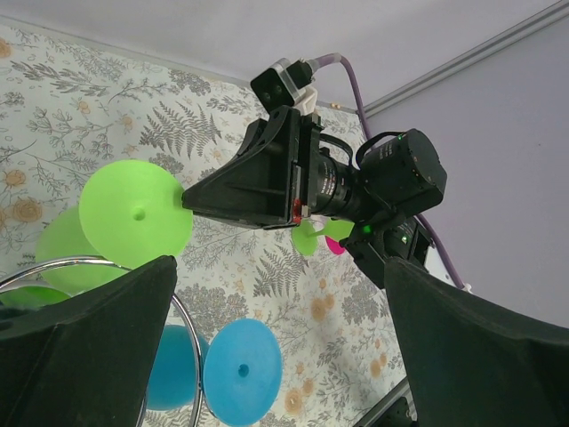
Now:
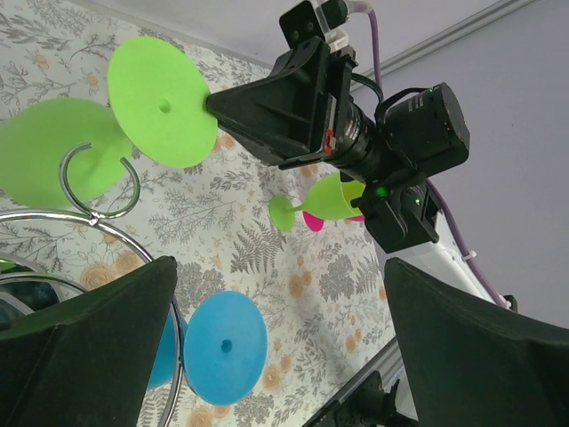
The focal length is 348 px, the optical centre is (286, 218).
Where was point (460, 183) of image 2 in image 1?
[486, 204]
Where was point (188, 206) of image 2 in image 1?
[212, 234]
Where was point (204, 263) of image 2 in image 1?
[227, 288]
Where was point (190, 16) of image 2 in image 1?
[216, 56]
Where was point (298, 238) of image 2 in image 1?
[320, 262]
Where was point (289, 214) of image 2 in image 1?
[311, 239]
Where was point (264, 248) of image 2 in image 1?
[286, 272]
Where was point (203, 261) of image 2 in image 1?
[227, 286]
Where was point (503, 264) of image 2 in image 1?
[535, 287]
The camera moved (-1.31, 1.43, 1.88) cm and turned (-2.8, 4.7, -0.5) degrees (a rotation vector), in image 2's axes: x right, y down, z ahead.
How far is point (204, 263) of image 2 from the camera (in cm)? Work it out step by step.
In image 1: (227, 288)
Lens distortion: small
With the camera's turn undone = (227, 288) rotated by (2.8, -4.7, 0.5) degrees = (197, 271)
Disparity in y = 271 − 263 = 8 px, too small to triangulate
Depth ≈ 53.0 cm
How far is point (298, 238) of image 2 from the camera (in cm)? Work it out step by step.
In image 1: (320, 262)
Lens distortion: small
With the camera's turn undone = (320, 262) rotated by (2.8, -4.7, 0.5) degrees = (291, 245)
Disparity in x = 291 − 298 = -7 px, too small to triangulate
Depth ≈ 71.7 cm
